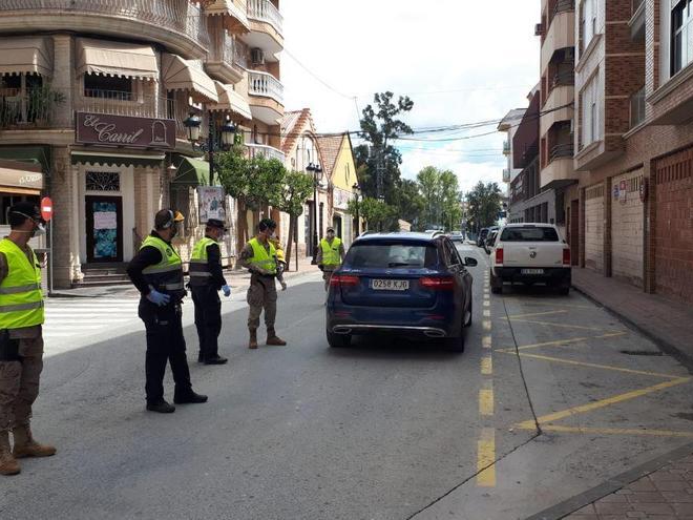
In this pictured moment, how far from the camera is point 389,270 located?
369 inches

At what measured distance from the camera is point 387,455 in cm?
540

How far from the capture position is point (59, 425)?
20.9ft

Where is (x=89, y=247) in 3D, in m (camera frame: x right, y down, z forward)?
(-8.24, -0.40, 23.88)

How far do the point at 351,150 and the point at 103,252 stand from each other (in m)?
38.2

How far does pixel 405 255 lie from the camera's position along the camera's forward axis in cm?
960

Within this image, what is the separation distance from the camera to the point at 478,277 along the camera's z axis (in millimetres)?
25685

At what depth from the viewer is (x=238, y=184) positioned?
27.4 metres

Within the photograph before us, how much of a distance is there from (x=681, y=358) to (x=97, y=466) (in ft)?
24.3

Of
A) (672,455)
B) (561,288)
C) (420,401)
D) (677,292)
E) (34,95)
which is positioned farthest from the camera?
(34,95)

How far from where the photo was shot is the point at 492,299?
17392 millimetres

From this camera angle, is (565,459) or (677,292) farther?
(677,292)

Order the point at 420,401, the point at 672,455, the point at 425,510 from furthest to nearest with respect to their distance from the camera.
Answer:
the point at 420,401
the point at 672,455
the point at 425,510

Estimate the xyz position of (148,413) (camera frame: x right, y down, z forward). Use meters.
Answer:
(-1.80, 1.39, 6.75)

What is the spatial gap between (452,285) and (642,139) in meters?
12.1

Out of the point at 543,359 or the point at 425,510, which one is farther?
the point at 543,359

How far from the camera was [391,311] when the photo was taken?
924 centimetres

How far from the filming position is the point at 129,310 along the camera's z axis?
16404 mm

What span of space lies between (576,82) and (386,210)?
34902 mm

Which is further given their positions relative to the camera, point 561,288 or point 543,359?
point 561,288

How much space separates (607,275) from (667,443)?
19296 mm

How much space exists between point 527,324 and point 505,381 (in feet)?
17.0

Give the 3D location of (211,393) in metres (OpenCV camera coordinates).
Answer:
(-1.37, 1.35, 7.52)
